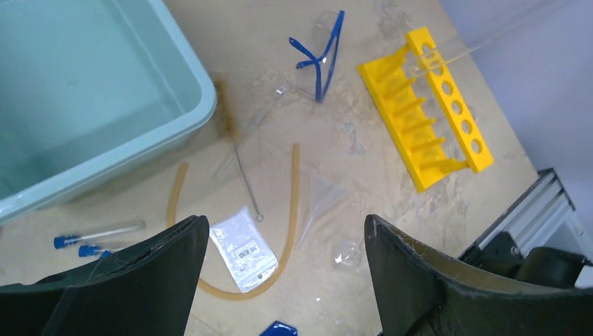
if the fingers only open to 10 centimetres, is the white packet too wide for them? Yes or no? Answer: No
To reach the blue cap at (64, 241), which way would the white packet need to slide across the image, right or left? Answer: Left
